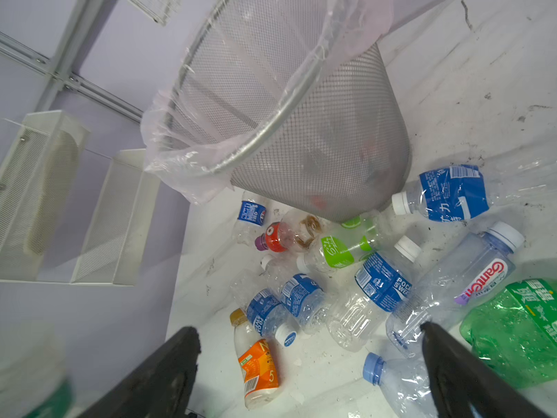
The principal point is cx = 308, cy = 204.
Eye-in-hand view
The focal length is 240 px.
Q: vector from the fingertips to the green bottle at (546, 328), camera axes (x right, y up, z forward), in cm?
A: 22.7, -6.1, 12.7
